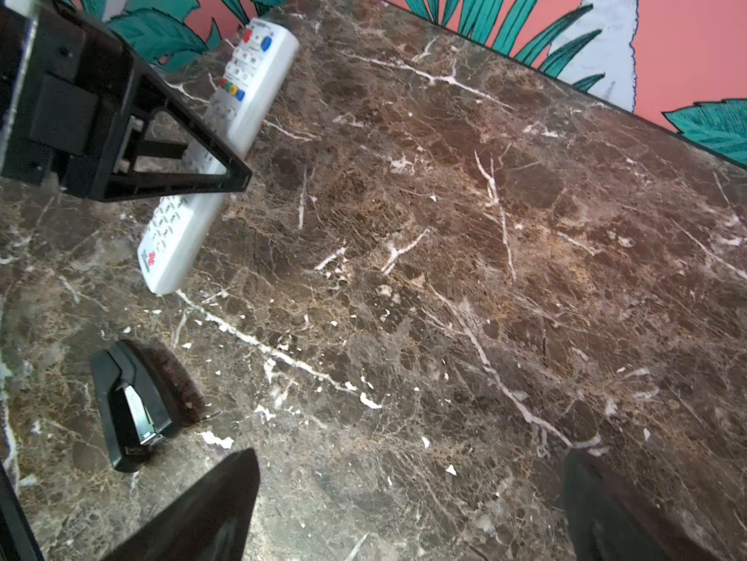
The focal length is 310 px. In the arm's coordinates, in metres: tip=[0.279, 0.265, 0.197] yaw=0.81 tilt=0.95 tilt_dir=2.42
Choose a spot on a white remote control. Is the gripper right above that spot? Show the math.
White remote control: pixel (263, 57)
Spot straight below the gripper: (415, 468)
Error right in the picture ≈ -0.086 m
Error up in the picture ≈ 0.209 m
Picture right, in the arm's axes = (cos(yaw), sin(yaw)) = (cos(0.81), sin(0.81)) = (0.689, 0.724)
Picture up, in the arm's axes = (-sin(yaw), cos(yaw)) = (-0.724, 0.689)
Move = error right · picture right + error up · picture up = -0.086 · (0.689, 0.724) + 0.209 · (-0.724, 0.689) = (-0.211, 0.082) m
Goal = tip + move = (0.279, 0.265) + (-0.211, 0.082) = (0.068, 0.347) m
Distance to move = √((-0.211)² + 0.082²) = 0.226 m
Lined up (within 0.02 m)? 0.226 ≥ 0.02, so no
